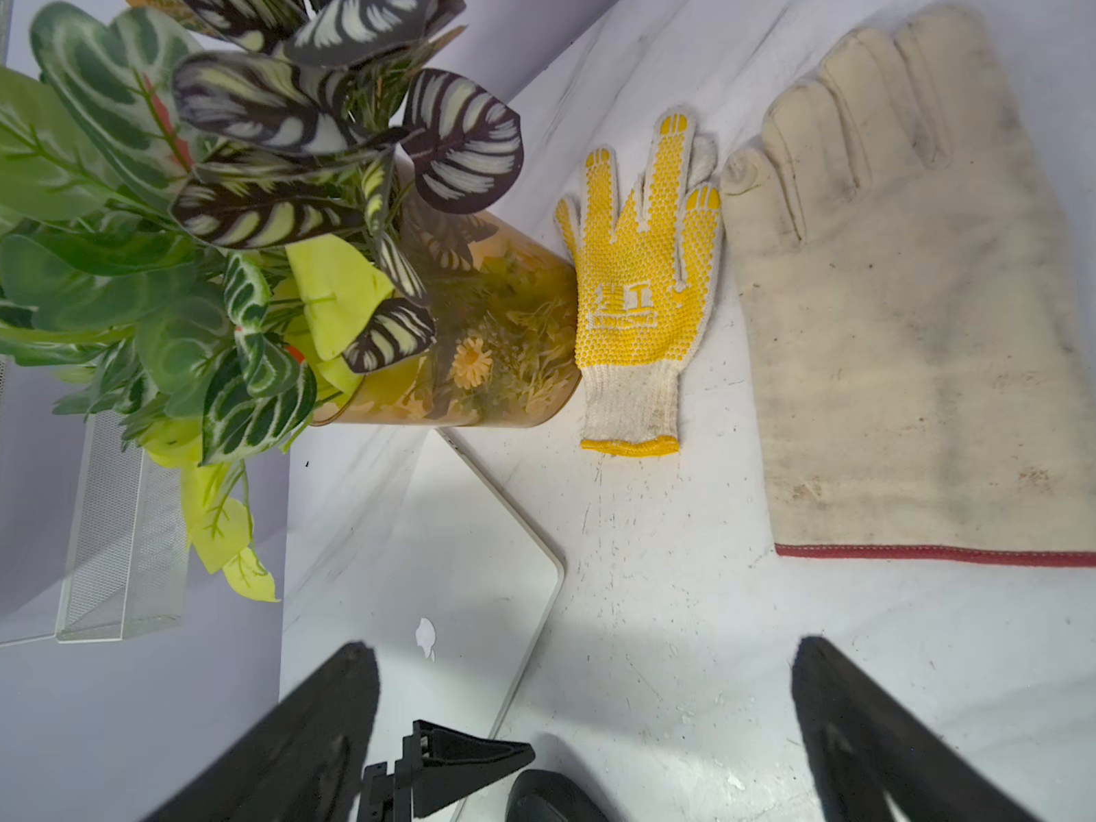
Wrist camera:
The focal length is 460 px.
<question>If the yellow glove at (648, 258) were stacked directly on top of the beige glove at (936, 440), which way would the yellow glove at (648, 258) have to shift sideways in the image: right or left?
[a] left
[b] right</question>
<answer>b</answer>
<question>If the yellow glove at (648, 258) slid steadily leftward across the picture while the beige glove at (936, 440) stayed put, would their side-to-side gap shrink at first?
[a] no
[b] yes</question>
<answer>a</answer>
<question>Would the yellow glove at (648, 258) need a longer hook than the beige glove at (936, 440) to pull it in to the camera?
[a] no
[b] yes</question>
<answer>b</answer>
